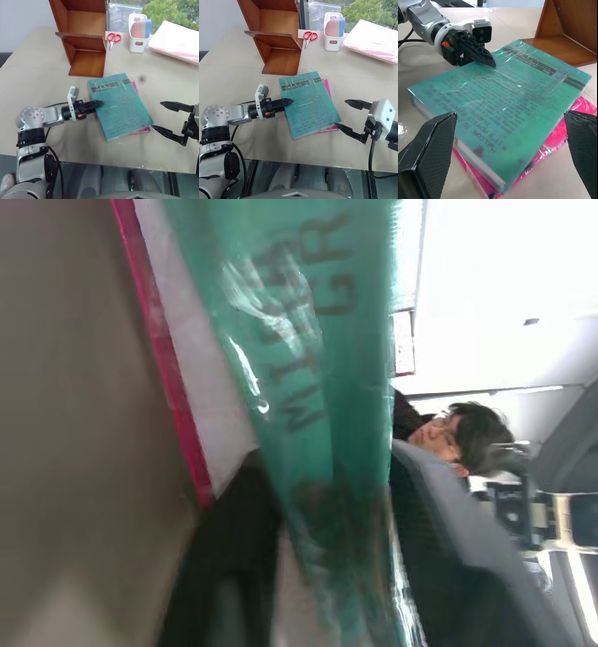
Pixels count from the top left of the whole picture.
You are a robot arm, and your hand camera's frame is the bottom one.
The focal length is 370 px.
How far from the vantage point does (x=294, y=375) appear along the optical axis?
68 millimetres

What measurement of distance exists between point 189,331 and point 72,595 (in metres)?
0.061

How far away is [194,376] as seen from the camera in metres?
0.082

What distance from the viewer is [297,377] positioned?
0.223 ft

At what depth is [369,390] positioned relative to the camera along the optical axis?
0.068m

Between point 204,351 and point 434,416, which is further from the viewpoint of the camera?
point 434,416

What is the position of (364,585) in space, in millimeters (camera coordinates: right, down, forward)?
(15, 37, 84)

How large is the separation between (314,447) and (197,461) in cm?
3.5

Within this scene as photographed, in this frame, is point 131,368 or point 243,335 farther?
point 131,368

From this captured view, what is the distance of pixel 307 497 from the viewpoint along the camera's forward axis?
0.075 m

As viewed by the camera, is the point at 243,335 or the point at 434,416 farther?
the point at 434,416

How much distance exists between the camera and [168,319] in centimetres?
7.9

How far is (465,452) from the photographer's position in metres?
0.903

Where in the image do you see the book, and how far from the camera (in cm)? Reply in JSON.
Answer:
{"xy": [317, 387], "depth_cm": 6.9}

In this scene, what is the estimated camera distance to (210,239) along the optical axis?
6.5cm

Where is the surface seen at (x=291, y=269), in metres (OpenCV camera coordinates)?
(-0.002, -0.027, 0.065)

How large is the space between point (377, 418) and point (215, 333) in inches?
1.40
